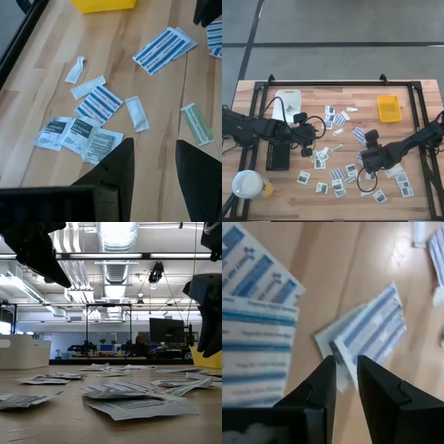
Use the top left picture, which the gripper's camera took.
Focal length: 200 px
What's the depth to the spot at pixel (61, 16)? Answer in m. 0.480 metres
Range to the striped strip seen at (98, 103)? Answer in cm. 33.2 centimetres
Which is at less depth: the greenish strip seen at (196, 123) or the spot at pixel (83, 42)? the greenish strip seen at (196, 123)
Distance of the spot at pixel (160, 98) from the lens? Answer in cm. 29.7 centimetres
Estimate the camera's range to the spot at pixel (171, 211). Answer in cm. 22.6 centimetres
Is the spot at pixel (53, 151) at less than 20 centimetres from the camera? no
